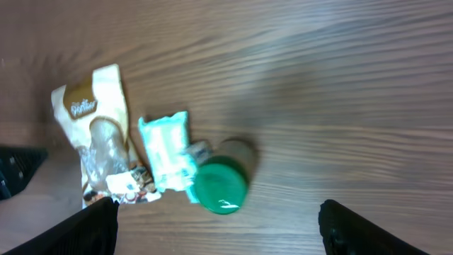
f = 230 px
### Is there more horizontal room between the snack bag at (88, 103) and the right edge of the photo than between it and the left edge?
yes

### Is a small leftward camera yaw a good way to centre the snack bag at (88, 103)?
yes

